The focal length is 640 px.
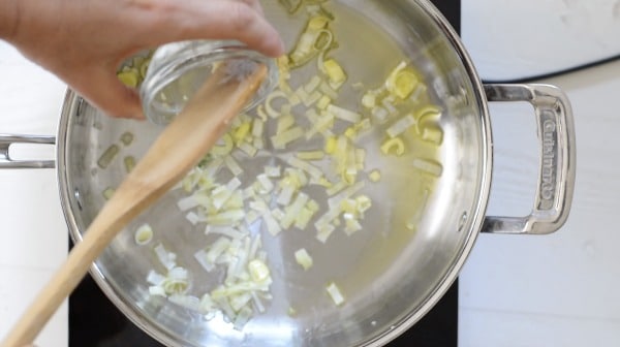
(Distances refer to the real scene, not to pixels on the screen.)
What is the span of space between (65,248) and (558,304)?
0.63 meters

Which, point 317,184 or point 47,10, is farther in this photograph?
point 317,184

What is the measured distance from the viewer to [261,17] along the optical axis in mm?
562

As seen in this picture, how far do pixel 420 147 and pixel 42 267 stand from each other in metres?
0.51

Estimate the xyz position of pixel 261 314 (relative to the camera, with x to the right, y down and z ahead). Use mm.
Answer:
(-62, 181, 820)

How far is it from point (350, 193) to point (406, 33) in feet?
0.70

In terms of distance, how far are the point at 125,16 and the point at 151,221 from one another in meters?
0.34

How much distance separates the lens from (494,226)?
0.69m

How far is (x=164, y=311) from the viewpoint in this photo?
0.78 meters

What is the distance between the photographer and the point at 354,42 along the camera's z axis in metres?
0.82

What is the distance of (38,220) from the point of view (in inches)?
32.3

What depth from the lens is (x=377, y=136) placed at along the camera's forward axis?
2.68 feet

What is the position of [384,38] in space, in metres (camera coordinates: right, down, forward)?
(0.10, -0.17, 0.82)

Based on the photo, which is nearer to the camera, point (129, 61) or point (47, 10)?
point (47, 10)

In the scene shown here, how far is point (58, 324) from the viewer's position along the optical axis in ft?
2.69

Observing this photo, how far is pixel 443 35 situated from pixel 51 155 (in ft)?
1.65

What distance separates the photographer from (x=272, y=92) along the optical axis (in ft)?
2.62

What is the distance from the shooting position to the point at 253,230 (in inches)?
32.3

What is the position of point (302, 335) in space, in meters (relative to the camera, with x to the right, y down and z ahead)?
(-0.01, 0.21, 0.81)

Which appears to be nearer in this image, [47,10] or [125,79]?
[47,10]

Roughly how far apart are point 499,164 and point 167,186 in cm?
43
